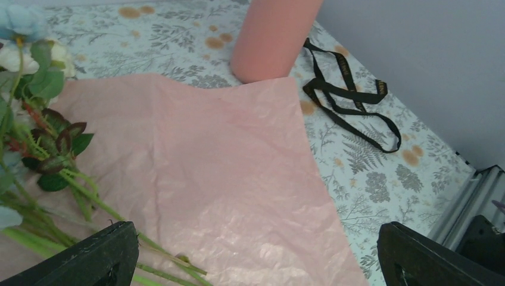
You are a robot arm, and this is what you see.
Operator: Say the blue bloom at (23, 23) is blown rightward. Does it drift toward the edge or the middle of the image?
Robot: The middle
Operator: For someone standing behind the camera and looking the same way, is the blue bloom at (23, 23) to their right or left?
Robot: Left
